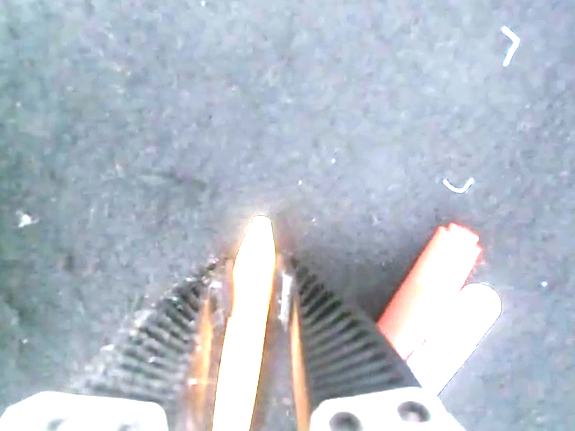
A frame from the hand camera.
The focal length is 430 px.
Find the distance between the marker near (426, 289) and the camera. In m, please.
0.116 m.
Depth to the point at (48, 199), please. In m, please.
0.109 m.
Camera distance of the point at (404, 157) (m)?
0.109 m.
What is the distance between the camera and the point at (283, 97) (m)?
0.102 m.
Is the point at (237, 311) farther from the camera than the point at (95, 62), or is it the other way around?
The point at (237, 311).
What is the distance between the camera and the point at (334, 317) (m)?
0.102 m.
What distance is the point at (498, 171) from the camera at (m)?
0.111 m.
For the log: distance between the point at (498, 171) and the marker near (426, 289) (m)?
0.035 m.
